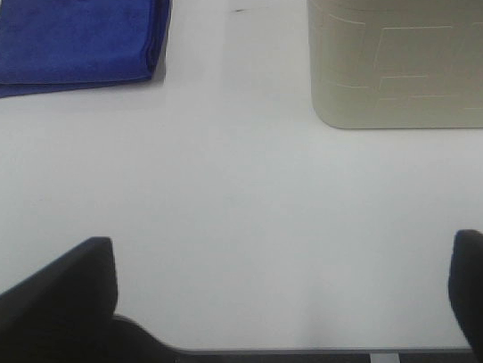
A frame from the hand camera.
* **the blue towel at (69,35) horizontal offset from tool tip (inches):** left by 7.8
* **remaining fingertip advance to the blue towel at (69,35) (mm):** 353
